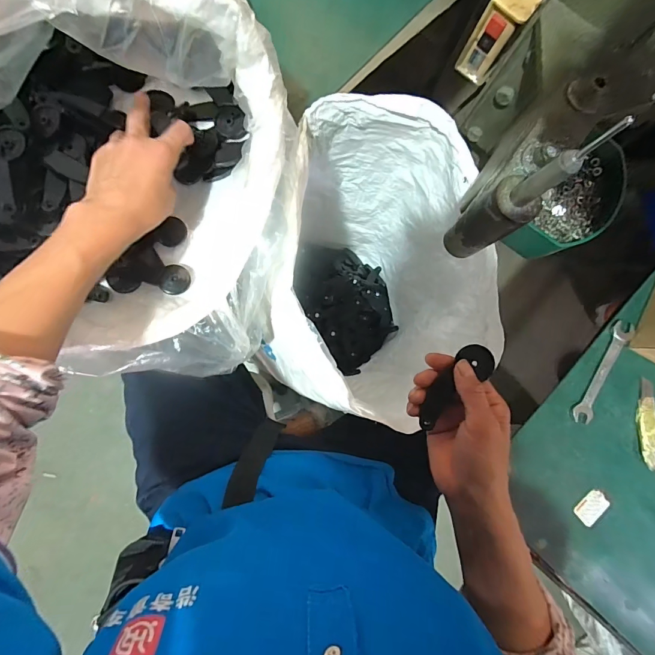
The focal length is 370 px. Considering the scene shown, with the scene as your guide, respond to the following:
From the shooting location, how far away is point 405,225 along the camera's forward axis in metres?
0.686

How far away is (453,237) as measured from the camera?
0.354 meters

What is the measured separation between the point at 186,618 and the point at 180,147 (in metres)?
0.372

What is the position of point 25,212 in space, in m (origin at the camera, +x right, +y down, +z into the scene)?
(-0.304, -0.117, 0.367)

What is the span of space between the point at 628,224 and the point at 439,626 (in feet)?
4.249

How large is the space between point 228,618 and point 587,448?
45.8cm

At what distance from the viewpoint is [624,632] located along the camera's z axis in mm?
439

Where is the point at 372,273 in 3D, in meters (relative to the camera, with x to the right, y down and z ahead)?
(0.113, -0.136, 0.905)

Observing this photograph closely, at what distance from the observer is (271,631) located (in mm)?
202

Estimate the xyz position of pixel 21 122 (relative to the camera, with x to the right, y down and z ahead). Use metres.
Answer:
(-0.288, -0.194, 0.342)

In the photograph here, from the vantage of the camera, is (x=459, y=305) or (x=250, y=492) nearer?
(x=250, y=492)

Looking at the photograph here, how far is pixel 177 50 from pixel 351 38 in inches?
10.40

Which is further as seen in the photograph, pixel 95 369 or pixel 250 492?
pixel 250 492

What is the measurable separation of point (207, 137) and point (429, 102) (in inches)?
10.53

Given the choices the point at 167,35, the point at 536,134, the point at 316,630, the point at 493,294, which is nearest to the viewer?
the point at 316,630

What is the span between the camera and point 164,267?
16.46 inches

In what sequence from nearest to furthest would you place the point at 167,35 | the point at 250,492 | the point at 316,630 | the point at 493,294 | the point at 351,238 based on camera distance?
the point at 316,630, the point at 167,35, the point at 250,492, the point at 493,294, the point at 351,238

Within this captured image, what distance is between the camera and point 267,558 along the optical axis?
0.854 ft

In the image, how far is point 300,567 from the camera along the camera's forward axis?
0.828 feet

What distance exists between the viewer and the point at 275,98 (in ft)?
1.086

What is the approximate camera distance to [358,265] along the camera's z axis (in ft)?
2.979

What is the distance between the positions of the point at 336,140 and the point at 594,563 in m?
0.639

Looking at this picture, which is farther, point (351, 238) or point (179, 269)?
point (351, 238)
